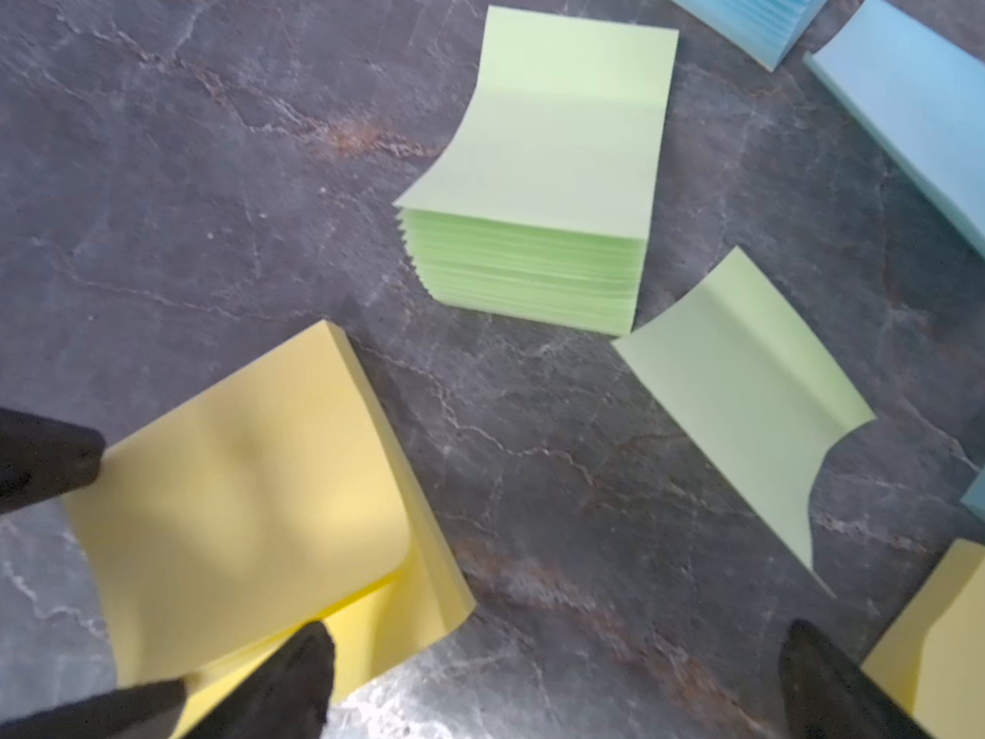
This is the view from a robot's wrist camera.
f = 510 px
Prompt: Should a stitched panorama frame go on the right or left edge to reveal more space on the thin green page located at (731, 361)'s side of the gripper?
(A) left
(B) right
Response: B

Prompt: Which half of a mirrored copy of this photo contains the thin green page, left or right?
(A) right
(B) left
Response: B

